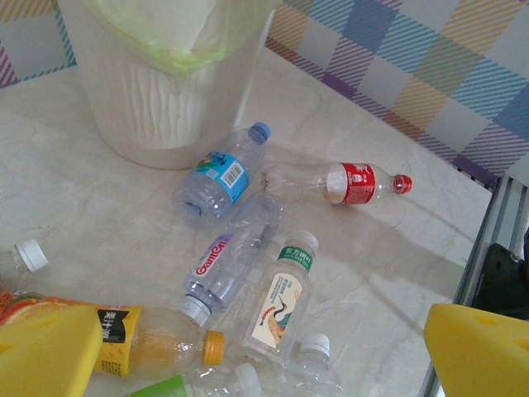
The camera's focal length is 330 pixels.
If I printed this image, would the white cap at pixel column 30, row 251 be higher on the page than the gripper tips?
yes
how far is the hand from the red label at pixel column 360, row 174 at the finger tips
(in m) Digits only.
0.403
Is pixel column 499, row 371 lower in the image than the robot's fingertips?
yes
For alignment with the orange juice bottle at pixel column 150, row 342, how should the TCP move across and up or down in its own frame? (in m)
0.097 left, then 0.166 down
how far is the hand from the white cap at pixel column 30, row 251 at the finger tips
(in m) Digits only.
0.314
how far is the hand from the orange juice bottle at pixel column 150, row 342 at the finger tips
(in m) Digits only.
0.234
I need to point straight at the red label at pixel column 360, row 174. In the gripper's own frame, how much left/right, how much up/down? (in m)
0.144 right, then 0.098 down
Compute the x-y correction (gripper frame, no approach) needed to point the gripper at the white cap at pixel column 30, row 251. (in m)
0.224 left, then 0.110 down
